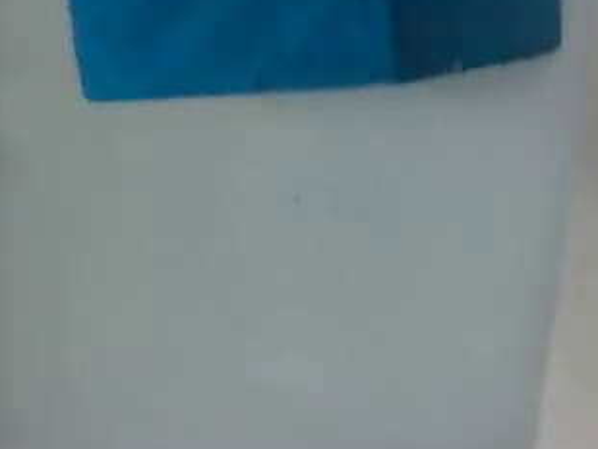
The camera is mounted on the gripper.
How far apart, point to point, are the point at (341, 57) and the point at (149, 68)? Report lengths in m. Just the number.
0.030
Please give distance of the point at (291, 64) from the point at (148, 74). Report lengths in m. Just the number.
0.023
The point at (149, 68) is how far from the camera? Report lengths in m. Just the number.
0.152
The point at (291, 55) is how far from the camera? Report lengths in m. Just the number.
0.138
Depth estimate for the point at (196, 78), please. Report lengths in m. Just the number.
0.147
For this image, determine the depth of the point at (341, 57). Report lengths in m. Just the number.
0.134
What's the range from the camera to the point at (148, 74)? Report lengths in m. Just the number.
0.152
